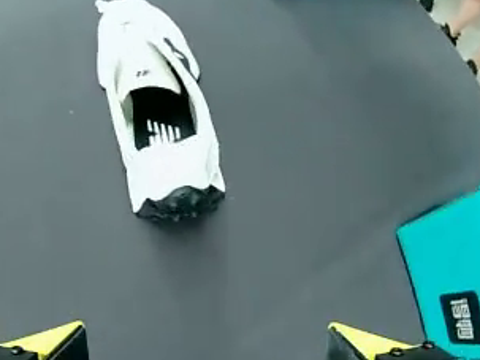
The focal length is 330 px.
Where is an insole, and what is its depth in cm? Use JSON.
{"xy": [163, 119], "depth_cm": 31.9}
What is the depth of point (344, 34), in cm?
41.4
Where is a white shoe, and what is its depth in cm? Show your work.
Position in the image: (146, 64)
Opposite edges: (111, 117), (202, 94)
Size in pixels = sqrt((202 - 111)^2 + (117 - 94)^2) = 94 px
True size ≈ 8.2 cm
Distance from the camera = focal length * true size / size in pixels = 330 * 8.2 / 94 = 28.8 cm
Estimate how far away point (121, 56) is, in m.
0.284
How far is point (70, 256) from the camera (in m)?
0.314
